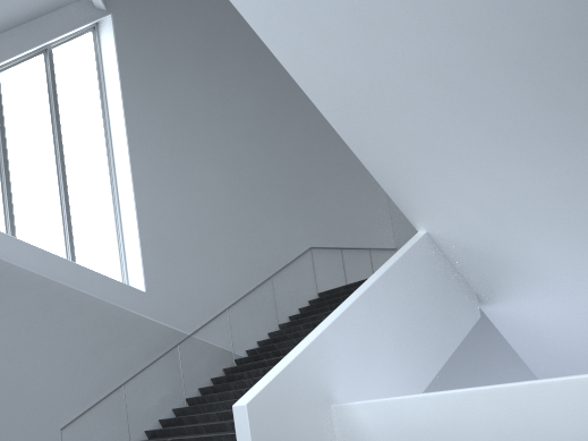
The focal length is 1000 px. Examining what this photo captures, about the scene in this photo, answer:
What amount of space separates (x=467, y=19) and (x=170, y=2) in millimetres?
12106

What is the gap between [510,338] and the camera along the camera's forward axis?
1934 cm

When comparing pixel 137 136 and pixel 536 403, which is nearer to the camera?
pixel 536 403

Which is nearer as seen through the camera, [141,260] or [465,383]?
[141,260]

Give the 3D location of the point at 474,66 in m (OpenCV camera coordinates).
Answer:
(2.15, -1.84, 12.10)

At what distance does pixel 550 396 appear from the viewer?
10.2 metres

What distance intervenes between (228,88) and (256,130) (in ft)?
3.88

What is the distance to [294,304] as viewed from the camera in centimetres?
2303

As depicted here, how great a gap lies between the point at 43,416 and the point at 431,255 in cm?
736

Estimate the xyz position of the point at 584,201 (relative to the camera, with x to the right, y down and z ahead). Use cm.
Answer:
(382, -25, 1337)

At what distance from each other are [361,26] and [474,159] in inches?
104

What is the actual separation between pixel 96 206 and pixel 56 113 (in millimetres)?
2013

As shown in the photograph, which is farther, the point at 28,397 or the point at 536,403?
the point at 28,397

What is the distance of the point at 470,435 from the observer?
11.2 metres

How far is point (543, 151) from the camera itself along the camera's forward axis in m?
12.9

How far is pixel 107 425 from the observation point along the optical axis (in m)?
18.5

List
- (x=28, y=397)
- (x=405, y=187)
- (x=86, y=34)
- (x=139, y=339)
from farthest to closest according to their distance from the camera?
(x=86, y=34), (x=139, y=339), (x=28, y=397), (x=405, y=187)

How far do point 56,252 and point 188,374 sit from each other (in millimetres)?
3646

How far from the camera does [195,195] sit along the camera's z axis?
70.6 ft

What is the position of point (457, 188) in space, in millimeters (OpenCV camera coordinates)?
(2441, -473, 15141)

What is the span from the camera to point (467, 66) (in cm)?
1219

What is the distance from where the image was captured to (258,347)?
21099 millimetres

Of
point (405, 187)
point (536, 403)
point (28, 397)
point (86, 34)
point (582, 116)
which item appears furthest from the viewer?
point (86, 34)
